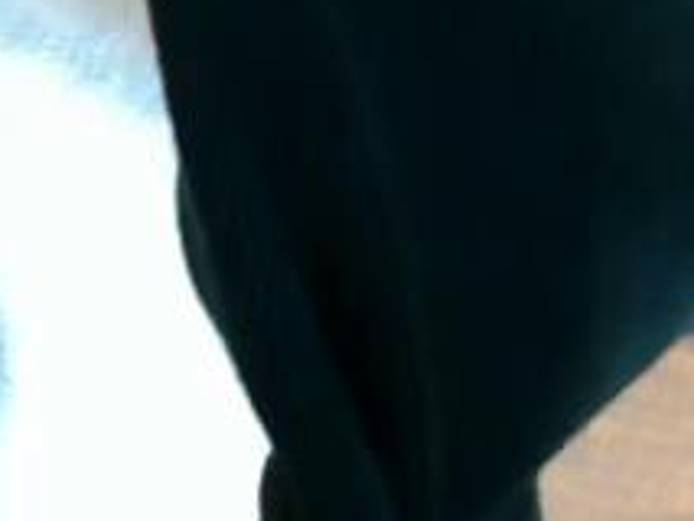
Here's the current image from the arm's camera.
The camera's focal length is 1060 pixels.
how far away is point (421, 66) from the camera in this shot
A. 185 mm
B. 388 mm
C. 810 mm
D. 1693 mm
A
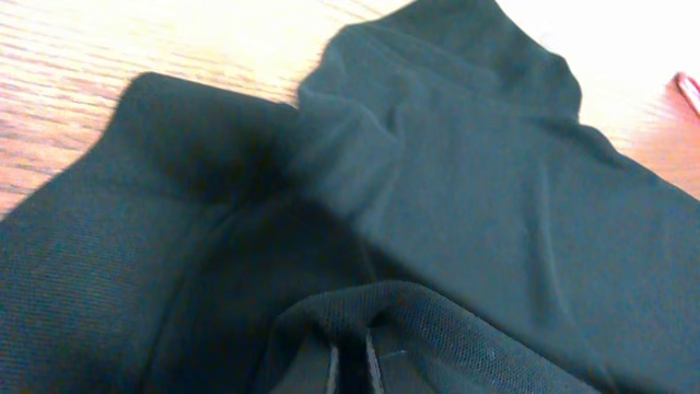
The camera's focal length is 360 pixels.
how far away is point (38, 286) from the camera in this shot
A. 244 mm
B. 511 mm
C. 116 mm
C
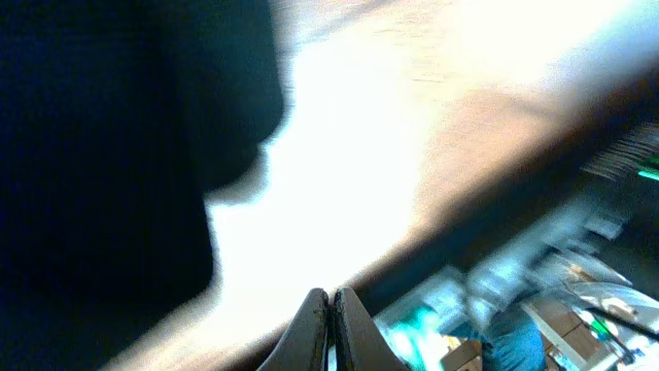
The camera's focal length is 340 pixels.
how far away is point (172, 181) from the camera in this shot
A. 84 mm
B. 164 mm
A
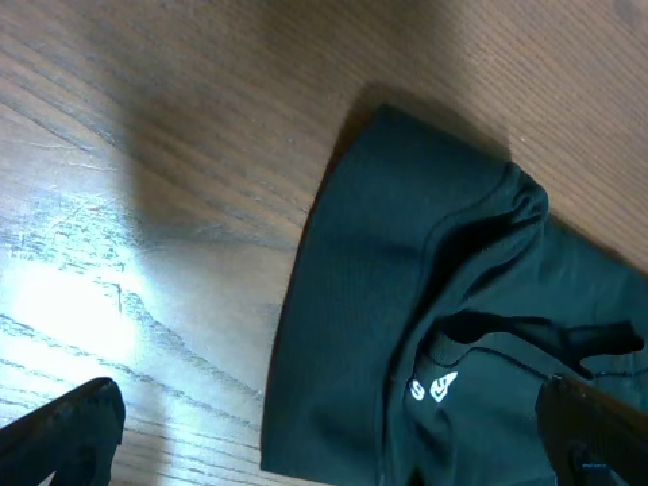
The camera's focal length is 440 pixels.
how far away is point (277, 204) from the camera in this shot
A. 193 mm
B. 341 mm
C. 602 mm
A
